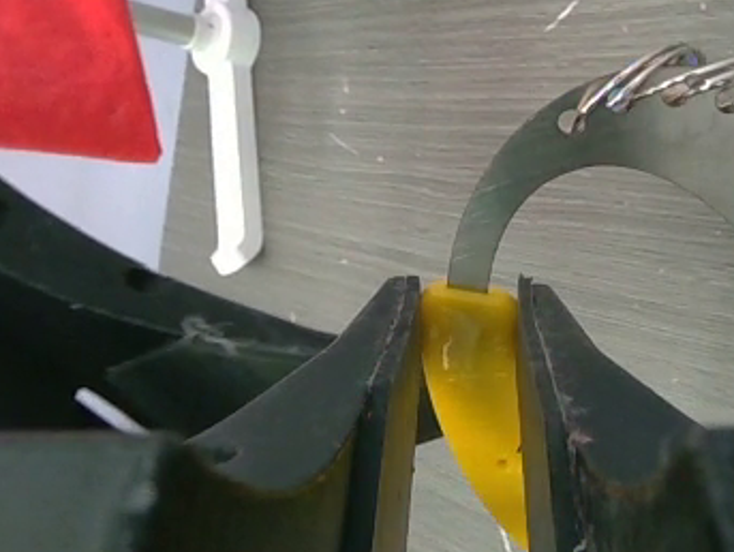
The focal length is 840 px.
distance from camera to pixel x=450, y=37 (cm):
48.7
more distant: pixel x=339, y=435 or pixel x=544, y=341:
pixel x=544, y=341
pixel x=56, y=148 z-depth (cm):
45.2
